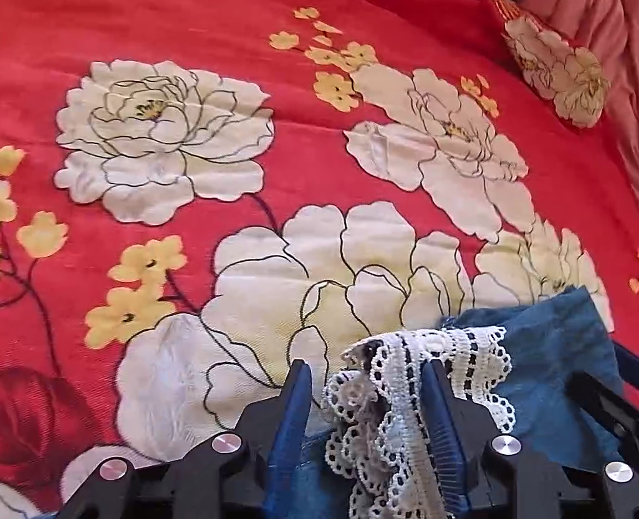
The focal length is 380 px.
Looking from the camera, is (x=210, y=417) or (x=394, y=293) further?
(x=394, y=293)

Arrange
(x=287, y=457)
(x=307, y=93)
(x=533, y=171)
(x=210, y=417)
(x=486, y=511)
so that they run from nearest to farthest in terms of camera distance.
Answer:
(x=486, y=511) → (x=287, y=457) → (x=210, y=417) → (x=307, y=93) → (x=533, y=171)

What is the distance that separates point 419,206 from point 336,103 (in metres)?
0.08

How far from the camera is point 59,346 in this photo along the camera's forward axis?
0.11m

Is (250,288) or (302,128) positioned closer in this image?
(250,288)

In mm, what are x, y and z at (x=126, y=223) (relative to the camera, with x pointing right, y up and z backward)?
(-77, 15, -138)

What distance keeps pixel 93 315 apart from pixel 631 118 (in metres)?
0.64

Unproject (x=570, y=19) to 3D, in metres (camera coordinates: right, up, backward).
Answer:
(0.319, 0.329, -0.354)

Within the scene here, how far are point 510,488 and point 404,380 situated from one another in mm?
52

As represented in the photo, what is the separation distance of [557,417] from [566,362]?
0.03 metres

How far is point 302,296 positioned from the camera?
14.9cm

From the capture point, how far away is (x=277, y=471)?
2.76 inches

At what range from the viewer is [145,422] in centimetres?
10.4

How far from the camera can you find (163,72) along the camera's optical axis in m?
0.18

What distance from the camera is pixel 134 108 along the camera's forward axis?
16.2cm

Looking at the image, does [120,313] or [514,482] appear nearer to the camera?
[514,482]

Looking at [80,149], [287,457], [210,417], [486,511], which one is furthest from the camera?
[80,149]

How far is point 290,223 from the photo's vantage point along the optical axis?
0.542ft

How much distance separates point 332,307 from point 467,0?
39.1 centimetres

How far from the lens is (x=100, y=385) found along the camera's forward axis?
105 mm

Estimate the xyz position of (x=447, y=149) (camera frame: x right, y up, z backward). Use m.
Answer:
(0.085, 0.076, -0.242)

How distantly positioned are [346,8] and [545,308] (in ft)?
0.97

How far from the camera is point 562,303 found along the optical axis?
17.0 cm
